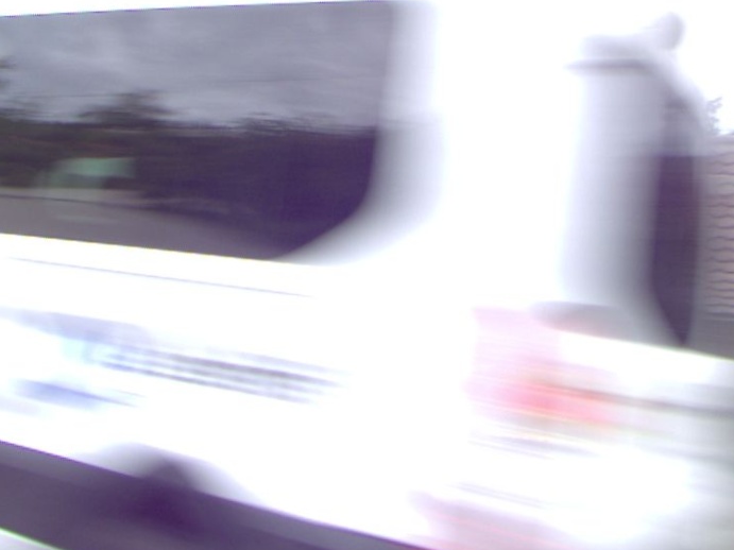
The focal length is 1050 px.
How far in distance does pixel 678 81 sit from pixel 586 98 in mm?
612

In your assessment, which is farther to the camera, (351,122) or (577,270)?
(351,122)

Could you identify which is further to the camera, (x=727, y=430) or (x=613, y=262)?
(x=727, y=430)

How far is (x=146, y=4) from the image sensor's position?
337 cm

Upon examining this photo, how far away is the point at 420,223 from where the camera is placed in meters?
2.58

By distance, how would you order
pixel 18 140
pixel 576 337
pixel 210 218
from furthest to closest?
pixel 18 140, pixel 210 218, pixel 576 337

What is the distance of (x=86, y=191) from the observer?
3.34 m

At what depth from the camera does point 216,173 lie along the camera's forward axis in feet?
9.89

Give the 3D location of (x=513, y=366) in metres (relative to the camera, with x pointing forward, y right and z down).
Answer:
(2.47, 0.35, 0.21)

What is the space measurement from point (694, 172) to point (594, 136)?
0.66 meters

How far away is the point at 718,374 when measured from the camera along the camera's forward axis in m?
3.35

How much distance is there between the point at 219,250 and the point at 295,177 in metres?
0.31

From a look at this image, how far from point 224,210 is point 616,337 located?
1.07 m

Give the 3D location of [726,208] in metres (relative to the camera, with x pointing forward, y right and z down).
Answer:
(3.25, 1.15, -0.20)

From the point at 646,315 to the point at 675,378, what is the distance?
36 cm

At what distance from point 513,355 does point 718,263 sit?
43.7 inches

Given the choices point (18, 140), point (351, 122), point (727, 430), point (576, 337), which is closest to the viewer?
point (576, 337)

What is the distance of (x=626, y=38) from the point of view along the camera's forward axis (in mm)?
2572

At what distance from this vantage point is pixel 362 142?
491 cm

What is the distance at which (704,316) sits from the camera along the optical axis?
3145mm

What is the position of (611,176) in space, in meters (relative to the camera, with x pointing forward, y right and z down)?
(2.64, 0.63, -0.24)

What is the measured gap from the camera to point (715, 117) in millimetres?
3204
